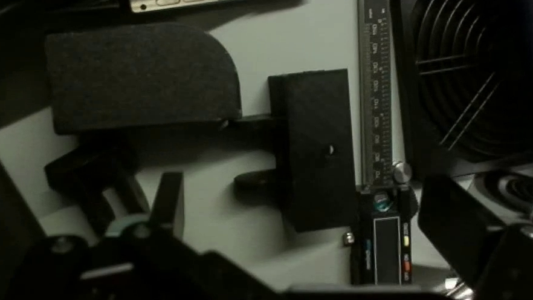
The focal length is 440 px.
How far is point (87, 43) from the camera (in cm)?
19.2
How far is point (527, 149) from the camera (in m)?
0.256
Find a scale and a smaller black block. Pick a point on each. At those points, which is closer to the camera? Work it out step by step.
Scale: at (383, 241), depth ≈ 24.8 cm
Smaller black block: at (138, 75), depth ≈ 19.5 cm
Compare the depths: 19.5 < 24.8
Closer: smaller black block
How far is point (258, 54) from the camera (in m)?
0.245
